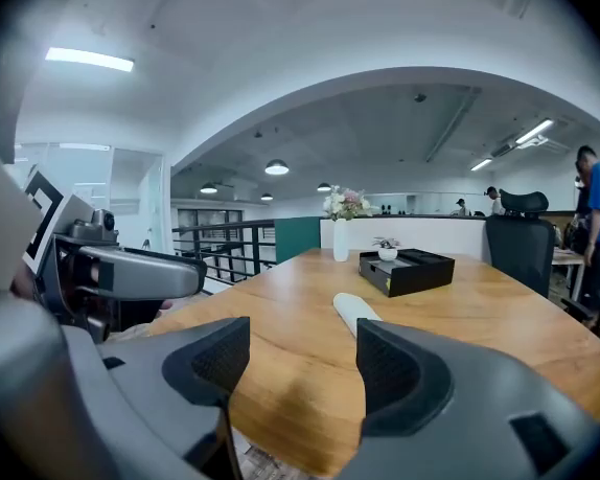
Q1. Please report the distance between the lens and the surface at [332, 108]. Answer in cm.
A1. 265.6 cm.

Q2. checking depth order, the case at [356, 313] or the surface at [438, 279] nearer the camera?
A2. The case at [356, 313].

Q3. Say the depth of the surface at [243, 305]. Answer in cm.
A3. 37.3 cm.

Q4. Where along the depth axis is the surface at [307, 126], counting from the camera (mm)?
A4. 3244 mm.

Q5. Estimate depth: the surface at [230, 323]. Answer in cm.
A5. 7.7 cm.

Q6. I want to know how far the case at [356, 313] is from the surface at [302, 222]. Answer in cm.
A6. 95.8 cm.

